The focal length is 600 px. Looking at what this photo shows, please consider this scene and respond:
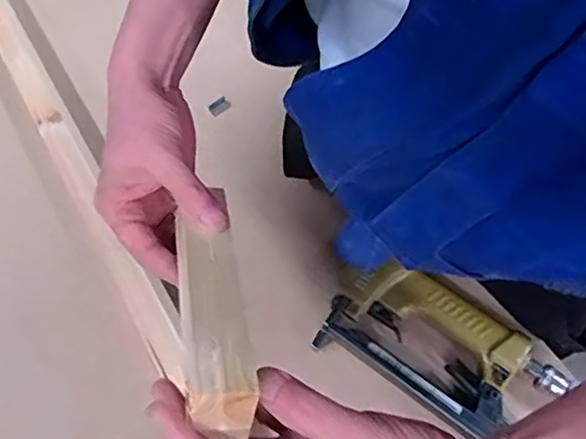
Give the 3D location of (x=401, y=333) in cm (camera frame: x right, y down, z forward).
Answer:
(9.8, 10.2, 56.7)

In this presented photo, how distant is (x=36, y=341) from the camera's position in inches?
22.70

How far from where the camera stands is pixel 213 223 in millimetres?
373

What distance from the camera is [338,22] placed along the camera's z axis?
1.219 feet

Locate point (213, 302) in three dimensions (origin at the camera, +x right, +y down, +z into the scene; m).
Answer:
(-0.044, 0.045, 0.329)

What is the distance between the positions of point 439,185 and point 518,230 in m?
0.04

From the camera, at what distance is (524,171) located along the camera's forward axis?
0.25 metres

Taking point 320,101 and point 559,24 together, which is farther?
point 320,101

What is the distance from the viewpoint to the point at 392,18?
317 mm

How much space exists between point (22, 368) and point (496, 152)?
49.2 cm

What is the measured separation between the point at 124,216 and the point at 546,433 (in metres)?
0.27

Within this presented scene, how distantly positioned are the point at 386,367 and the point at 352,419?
0.831ft

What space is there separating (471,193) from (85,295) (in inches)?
16.99

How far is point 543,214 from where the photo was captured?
0.26m

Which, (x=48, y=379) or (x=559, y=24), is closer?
(x=559, y=24)

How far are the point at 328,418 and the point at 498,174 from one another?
13.8 centimetres

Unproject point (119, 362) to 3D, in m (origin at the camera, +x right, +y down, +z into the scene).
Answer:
(-0.165, 0.134, 0.567)

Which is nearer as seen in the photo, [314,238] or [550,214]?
[550,214]

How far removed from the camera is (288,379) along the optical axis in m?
0.31

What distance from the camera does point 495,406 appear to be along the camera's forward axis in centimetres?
52.4

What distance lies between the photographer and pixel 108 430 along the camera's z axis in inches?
21.30

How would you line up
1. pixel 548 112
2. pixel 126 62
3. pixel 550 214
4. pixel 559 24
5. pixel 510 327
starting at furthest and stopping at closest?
pixel 510 327, pixel 126 62, pixel 550 214, pixel 548 112, pixel 559 24

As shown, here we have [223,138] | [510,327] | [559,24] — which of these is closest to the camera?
[559,24]
